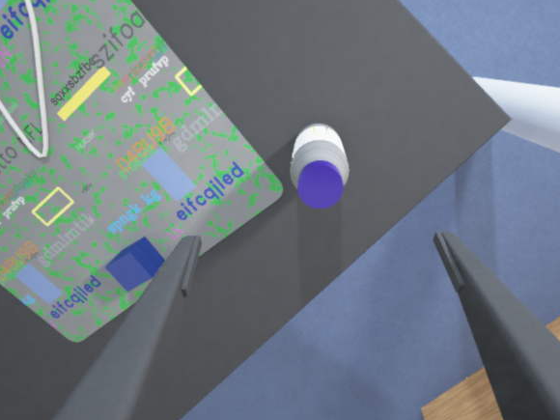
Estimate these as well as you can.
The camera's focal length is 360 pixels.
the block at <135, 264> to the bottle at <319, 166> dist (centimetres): 23
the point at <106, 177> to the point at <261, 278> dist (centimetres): 19
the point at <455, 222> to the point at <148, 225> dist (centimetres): 89
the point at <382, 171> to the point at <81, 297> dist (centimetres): 37
